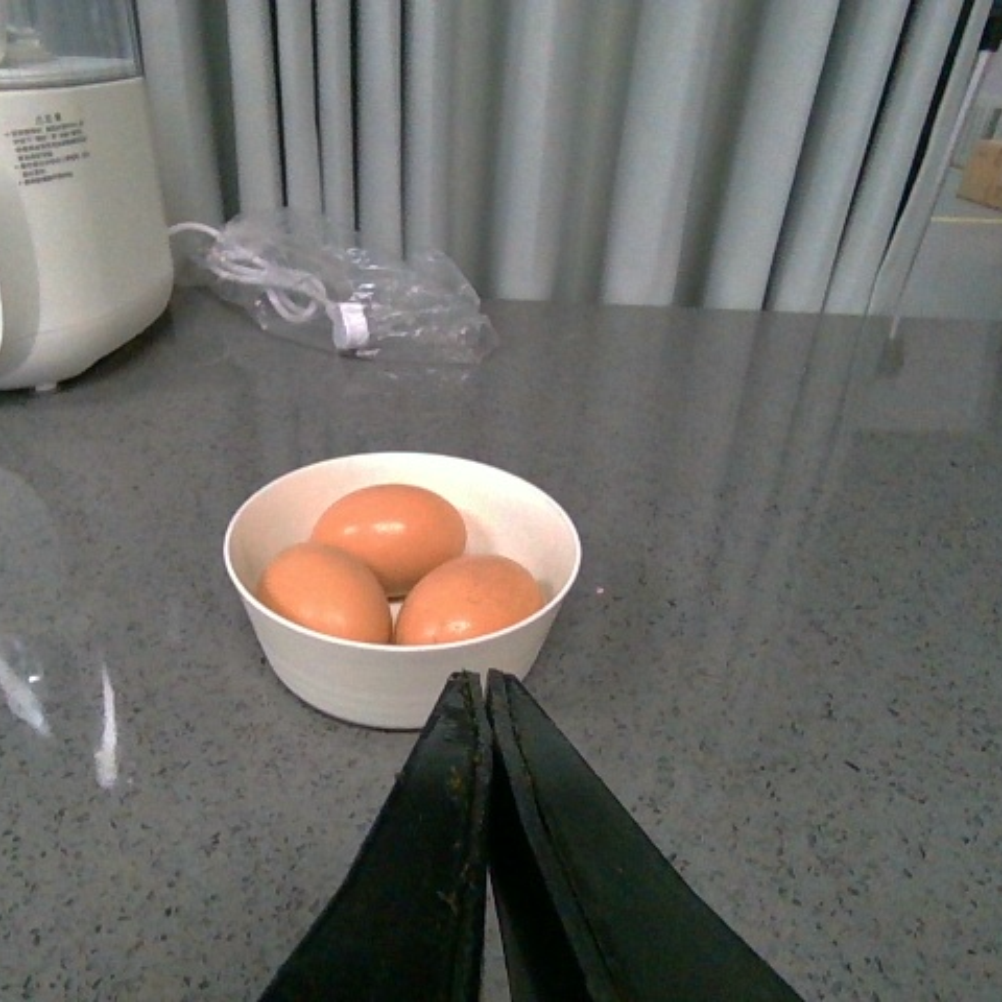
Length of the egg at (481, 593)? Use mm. 45mm
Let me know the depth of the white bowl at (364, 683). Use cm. 24.5cm
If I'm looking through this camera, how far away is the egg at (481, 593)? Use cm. 25.5cm
